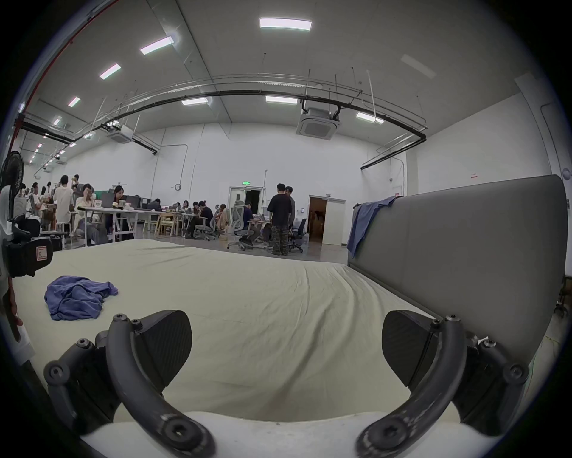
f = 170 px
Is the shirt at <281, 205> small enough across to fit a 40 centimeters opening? no
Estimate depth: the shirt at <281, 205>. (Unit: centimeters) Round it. 383
